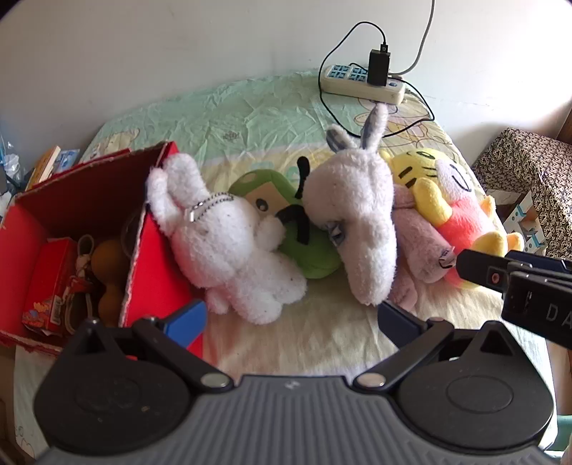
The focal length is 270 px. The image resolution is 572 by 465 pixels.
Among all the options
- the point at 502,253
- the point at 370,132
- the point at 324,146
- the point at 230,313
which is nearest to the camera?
the point at 502,253

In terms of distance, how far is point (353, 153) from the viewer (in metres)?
0.19

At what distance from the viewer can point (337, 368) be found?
22.2 centimetres

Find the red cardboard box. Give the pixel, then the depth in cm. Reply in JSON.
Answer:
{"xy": [157, 271], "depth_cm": 17.4}

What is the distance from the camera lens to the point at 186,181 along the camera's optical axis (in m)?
0.18

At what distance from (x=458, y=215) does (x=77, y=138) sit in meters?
0.90

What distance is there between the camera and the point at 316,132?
0.41m

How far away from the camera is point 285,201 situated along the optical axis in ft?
0.80

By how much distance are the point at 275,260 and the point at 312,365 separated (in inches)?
4.10

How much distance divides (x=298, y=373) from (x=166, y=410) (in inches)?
7.82

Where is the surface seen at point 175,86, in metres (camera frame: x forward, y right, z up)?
(0.521, -0.287, 0.367)

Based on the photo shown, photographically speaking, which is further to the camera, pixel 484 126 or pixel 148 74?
pixel 484 126

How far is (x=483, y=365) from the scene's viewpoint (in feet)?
0.18

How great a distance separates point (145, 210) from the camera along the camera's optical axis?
0.17 m

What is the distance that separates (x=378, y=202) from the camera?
0.18m

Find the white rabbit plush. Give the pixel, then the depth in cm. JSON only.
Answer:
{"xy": [232, 250], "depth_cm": 19.5}

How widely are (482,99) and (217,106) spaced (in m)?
0.77

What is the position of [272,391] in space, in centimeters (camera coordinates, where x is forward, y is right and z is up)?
(5.7, -0.5, -3.6)

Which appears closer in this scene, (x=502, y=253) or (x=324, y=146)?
(x=502, y=253)
